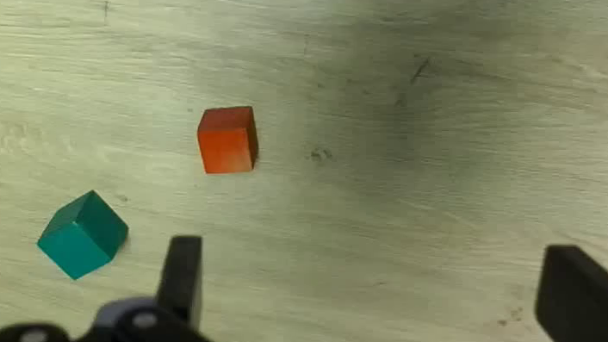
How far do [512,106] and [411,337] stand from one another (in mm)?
261

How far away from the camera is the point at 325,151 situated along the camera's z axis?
0.530m

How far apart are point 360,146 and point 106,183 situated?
22.8 cm

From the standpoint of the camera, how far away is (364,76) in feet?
1.618

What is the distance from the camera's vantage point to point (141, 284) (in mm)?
621

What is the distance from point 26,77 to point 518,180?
0.412m

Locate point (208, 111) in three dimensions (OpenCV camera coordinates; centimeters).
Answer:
(-7.8, -4.8, 51.1)

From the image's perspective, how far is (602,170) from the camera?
20.76 inches

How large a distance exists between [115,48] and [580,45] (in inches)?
13.42

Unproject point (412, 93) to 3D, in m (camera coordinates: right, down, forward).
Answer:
(0.082, -0.059, 0.498)

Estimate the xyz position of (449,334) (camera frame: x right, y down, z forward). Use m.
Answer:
(0.142, 0.163, 0.636)

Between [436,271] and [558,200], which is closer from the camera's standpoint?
[558,200]

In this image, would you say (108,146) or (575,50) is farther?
(108,146)

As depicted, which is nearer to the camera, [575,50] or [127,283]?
[575,50]

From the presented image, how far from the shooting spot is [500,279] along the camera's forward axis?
594mm

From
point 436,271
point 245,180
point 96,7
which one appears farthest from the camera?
point 436,271

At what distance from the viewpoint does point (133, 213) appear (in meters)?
0.573

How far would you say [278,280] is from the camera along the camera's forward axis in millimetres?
609

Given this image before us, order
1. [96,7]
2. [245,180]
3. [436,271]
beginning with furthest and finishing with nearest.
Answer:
[436,271] > [245,180] > [96,7]

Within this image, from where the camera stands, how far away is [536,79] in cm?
48.9

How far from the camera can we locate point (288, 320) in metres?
0.637

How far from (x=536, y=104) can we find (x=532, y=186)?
75 mm

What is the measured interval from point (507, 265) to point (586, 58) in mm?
197
